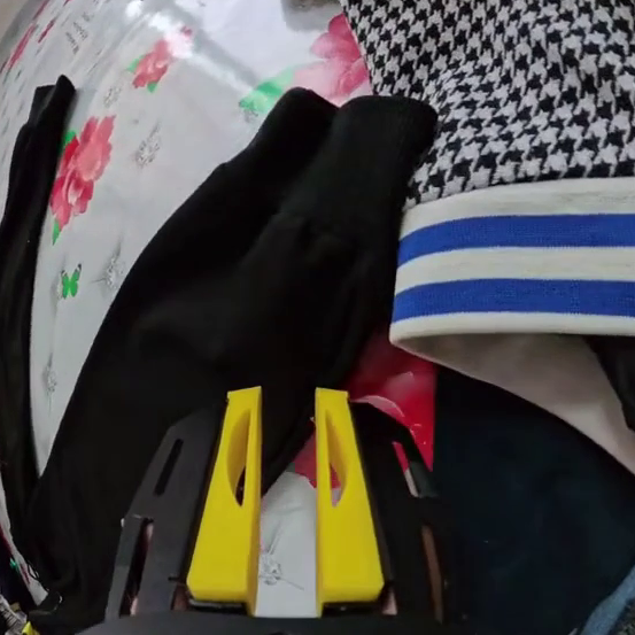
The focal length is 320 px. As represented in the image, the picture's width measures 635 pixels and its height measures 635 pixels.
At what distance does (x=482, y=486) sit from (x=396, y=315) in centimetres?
11.3

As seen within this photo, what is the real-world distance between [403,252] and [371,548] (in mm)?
124

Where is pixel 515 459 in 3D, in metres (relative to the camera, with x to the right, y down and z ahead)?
(0.115, 0.072, 0.155)

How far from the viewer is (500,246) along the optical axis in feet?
0.400

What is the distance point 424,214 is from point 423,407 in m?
0.107

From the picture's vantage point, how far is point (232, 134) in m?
0.242

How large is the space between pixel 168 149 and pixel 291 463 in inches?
11.47

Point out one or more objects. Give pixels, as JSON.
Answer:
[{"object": "leg", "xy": [256, 286]}, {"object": "houndstooth garment", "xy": [543, 45]}]

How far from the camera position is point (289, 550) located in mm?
206

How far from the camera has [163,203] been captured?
265mm

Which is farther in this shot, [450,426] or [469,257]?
[450,426]

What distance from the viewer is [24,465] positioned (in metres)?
0.372

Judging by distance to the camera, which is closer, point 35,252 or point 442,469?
point 442,469

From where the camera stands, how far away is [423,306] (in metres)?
0.136

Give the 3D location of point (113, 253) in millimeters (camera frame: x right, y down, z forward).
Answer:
(-201, -75, 289)

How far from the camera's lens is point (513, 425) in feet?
0.520

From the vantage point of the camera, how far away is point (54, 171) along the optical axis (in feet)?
1.181

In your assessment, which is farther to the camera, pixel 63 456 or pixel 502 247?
pixel 63 456
